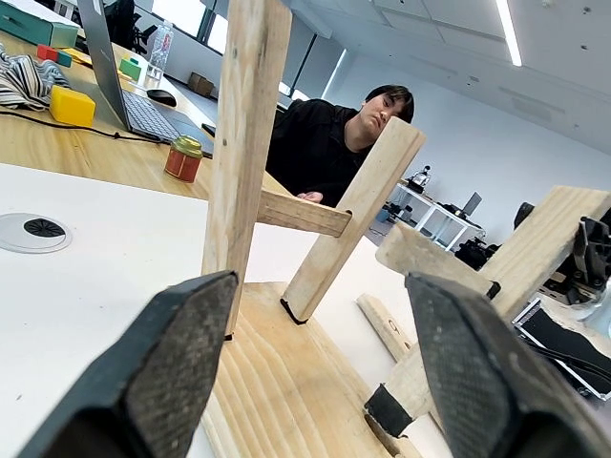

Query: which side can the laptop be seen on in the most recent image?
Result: left
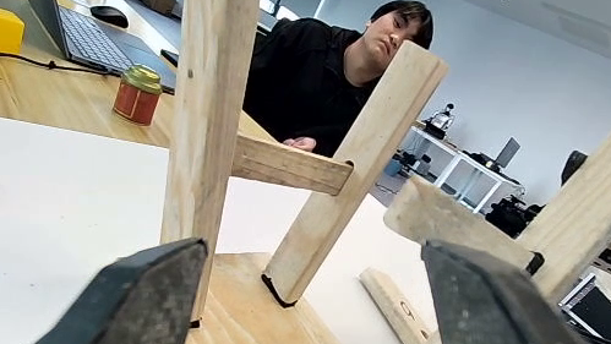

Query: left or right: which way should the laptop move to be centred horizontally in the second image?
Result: right
